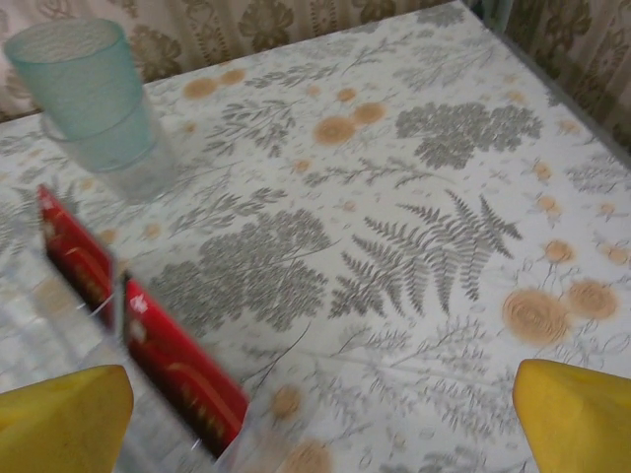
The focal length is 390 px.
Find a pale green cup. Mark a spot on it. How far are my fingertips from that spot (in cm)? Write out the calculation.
Where the fingertips would meet: pixel (323, 382), depth ≈ 9.3 cm
Pale green cup: pixel (89, 94), depth ≈ 26.7 cm
Ahead = object depth − fingertip depth = 26.7 − 9.3 = 17.4 cm
Right of the fingertips ≈ -16.2 cm
Down from the fingertips ≈ -13.5 cm
Distance = √(ahead² + right² + down²) = √(17.4² + (-16.2)² + (-13.5)²) = 27.3 cm
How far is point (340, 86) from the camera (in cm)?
41.5
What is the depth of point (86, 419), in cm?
7.7
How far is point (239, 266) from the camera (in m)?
0.309
